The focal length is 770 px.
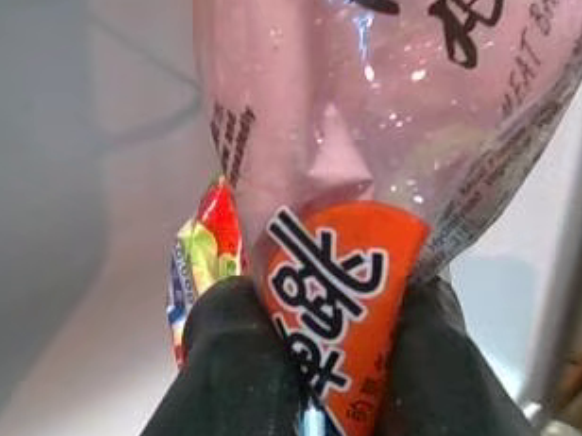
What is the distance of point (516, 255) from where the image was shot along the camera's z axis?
27.9cm

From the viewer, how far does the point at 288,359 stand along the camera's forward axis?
0.068m

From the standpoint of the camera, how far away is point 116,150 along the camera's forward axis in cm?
35.4

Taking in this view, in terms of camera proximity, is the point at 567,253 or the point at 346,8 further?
the point at 567,253

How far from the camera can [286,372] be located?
67mm

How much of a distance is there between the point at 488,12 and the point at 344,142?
0.053 feet

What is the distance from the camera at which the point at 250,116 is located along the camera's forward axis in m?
0.067

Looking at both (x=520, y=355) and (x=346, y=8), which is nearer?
(x=346, y=8)

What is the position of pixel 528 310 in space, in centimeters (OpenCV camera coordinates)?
(8.7, 3.4, 28.5)

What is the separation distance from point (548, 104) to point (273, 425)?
36 millimetres

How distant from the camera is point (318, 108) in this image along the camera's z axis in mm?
65

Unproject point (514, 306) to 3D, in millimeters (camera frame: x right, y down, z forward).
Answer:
(83, 33, 288)

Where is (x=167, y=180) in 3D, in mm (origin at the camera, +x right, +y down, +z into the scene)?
(-61, -18, 374)

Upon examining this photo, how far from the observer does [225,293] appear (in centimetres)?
7.4

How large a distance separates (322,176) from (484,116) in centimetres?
1.5

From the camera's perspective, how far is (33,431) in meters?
0.280

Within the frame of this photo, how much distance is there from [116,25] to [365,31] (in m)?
0.292

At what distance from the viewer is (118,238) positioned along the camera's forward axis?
0.364 m

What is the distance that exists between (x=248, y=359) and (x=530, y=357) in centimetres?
24.9

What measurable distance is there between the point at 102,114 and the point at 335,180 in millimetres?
296
